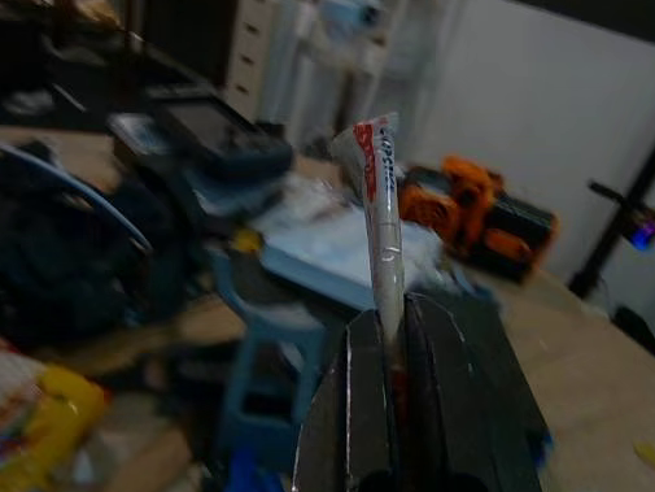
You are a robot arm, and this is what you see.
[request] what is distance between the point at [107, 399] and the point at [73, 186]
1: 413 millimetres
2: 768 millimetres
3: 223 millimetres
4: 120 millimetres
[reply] 4
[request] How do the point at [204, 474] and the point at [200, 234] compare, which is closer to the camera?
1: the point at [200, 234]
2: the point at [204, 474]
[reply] 2
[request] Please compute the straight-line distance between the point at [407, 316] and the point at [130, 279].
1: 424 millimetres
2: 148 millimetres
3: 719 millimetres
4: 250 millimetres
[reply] 4
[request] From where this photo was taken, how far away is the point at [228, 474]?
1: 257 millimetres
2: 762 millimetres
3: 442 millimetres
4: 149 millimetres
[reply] 1
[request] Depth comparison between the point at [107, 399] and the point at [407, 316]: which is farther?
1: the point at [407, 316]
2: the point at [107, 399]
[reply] 2
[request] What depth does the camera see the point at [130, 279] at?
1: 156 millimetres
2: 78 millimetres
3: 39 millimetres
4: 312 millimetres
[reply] 4
